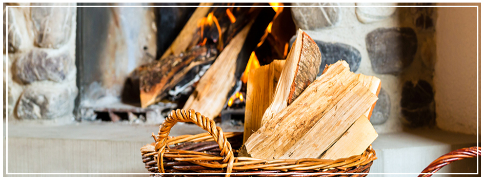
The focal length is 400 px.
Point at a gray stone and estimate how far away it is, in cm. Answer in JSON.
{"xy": [336, 54], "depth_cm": 119.7}
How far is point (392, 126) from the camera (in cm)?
126.0
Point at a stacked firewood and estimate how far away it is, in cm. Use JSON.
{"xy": [307, 107], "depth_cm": 81.4}
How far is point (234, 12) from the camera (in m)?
1.47
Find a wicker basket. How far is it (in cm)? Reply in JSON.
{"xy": [225, 158], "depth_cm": 69.7}
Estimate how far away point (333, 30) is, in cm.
121.4
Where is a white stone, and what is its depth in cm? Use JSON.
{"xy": [374, 12], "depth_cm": 119.8}
